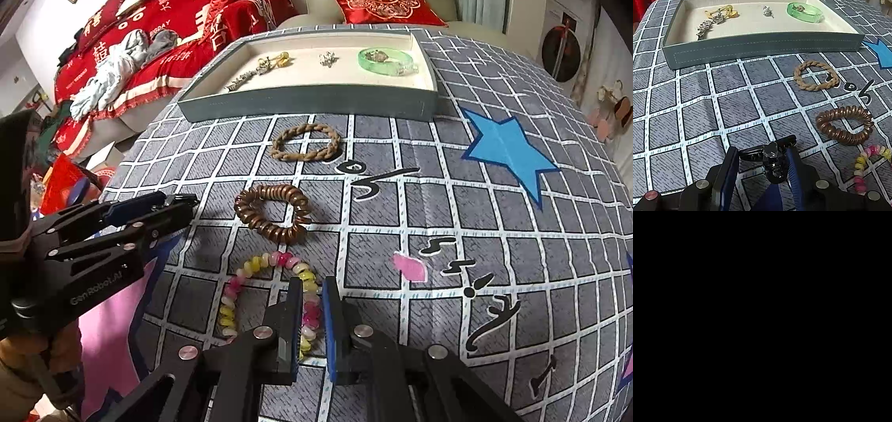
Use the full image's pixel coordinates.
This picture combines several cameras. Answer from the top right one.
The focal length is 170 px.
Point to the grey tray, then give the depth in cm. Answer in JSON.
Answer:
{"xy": [760, 49], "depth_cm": 20.7}

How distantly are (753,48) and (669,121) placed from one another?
0.416 ft

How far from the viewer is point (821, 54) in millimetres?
232

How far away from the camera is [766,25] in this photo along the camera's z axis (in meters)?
0.26

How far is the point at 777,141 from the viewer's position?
12.2 cm

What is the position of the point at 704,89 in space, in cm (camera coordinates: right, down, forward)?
(-6.1, -1.8, 17.7)

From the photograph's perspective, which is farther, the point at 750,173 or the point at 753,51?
the point at 753,51

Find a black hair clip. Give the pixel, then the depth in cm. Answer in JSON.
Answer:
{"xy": [774, 159], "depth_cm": 11.2}

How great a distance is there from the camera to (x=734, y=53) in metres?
0.20

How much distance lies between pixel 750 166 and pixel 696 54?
0.456 ft

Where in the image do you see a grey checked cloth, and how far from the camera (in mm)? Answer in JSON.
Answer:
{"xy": [676, 97], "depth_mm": 170}

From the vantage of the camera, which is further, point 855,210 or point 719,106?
point 719,106

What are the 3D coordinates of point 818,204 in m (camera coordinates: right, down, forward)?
(0.026, 0.045, 0.067)

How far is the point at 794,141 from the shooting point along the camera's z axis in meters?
0.13

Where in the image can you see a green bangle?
[804, 11]

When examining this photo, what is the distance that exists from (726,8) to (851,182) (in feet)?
1.07

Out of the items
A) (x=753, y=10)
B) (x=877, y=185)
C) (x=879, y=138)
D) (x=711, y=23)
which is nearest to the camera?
(x=877, y=185)

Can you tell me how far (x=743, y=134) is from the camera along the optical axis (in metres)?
0.15

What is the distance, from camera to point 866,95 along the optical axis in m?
0.19

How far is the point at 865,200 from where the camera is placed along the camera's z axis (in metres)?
0.06

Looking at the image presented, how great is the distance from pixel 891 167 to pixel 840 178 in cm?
6.5
